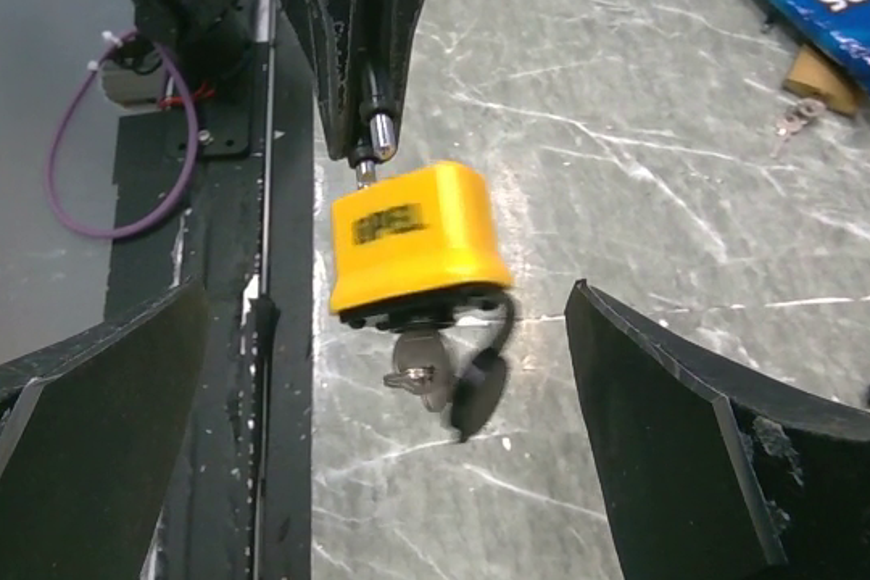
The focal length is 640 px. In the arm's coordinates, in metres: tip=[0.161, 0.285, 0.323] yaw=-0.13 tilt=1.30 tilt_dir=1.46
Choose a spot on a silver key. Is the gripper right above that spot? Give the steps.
Silver key: pixel (421, 374)
Where the gripper would land: (388, 317)
Offset right in the image ≈ 0.009 m
Offset up in the image ≈ -0.013 m
Image right, in the arm's axes = (cos(yaw), sin(yaw)) = (cos(-0.13), sin(-0.13)) = (0.992, -0.130)
Image up, in the arm's axes = (-sin(yaw), cos(yaw)) = (0.130, 0.992)
Move = offset right · image right + offset up · image up = 0.009 · (0.992, -0.130) + (-0.013) · (0.130, 0.992) = (0.007, -0.014) m
New position = tip + move = (0.161, 0.285) + (0.007, -0.014) = (0.168, 0.271) m
Distance to move = √(0.007² + (-0.014)²) = 0.016 m
Lined up (within 0.02 m)? 0.016 < 0.02, so yes
